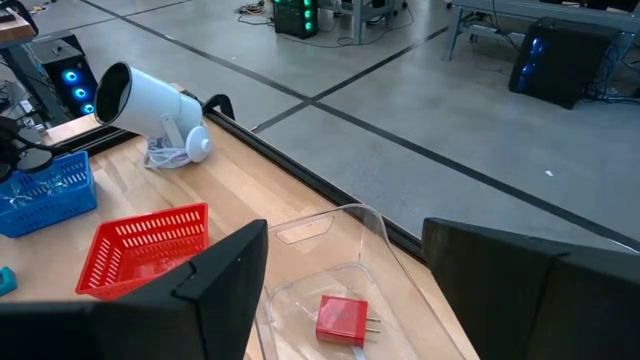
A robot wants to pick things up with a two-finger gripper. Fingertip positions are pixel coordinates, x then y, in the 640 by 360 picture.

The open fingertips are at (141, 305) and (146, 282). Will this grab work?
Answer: Yes

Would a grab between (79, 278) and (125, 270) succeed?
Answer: Yes

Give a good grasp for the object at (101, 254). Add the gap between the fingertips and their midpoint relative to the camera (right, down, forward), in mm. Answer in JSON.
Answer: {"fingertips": [[123, 307], [131, 286]], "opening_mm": 28, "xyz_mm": [-241, 150, 407]}

